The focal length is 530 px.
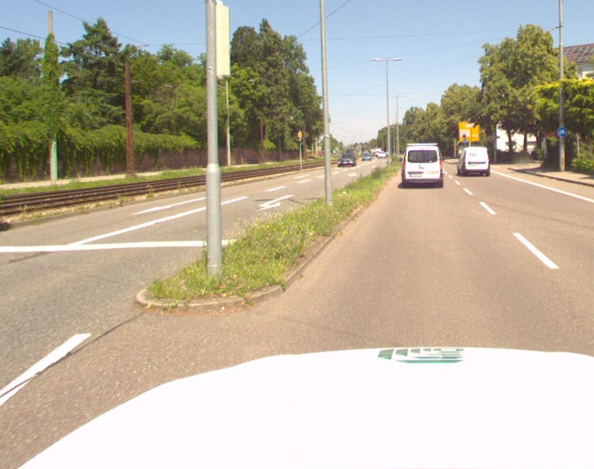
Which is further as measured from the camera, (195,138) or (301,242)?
(195,138)

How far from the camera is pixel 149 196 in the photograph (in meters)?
23.7

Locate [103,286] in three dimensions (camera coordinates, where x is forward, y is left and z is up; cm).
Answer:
(718, 218, -55)

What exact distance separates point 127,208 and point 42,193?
10.6 meters

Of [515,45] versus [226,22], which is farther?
[515,45]

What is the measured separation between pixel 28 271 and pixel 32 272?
0.70ft

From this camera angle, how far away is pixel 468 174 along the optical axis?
30005 millimetres

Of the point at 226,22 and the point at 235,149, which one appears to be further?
the point at 235,149

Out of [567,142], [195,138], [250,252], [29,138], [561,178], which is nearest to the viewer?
[250,252]

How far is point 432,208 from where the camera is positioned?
46.2 ft

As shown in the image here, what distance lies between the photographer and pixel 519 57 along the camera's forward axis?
52.3 meters

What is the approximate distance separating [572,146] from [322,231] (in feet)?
86.6

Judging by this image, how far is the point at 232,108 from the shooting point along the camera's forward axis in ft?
221

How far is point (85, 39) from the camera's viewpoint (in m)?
72.3

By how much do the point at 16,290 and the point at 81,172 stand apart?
1376 inches

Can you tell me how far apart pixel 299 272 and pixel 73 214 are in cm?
1153

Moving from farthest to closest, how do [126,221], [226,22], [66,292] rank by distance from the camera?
[126,221]
[66,292]
[226,22]

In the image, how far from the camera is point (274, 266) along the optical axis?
6.99 metres

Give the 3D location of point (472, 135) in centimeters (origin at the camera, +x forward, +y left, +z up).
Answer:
(7433, -2614, 1411)

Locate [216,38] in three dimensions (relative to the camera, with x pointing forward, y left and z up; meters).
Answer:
(6.14, 0.88, 2.21)

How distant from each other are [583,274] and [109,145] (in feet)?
133

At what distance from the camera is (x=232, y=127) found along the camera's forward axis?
6846 cm

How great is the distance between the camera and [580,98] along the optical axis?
91.9 feet
